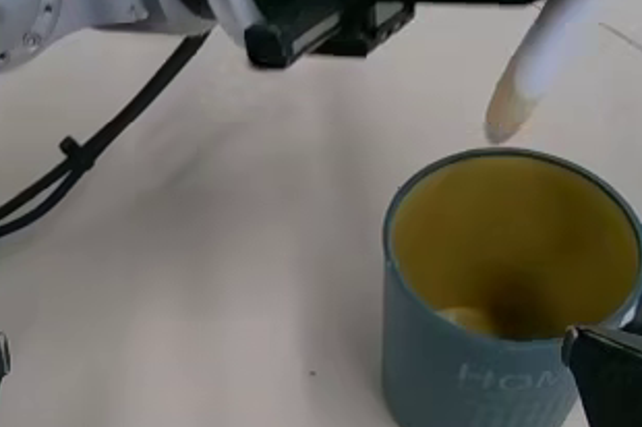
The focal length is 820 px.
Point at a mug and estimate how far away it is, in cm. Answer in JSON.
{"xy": [512, 247], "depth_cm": 30.0}
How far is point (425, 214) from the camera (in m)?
0.279
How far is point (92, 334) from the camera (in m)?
0.371
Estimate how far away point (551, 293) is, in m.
0.299
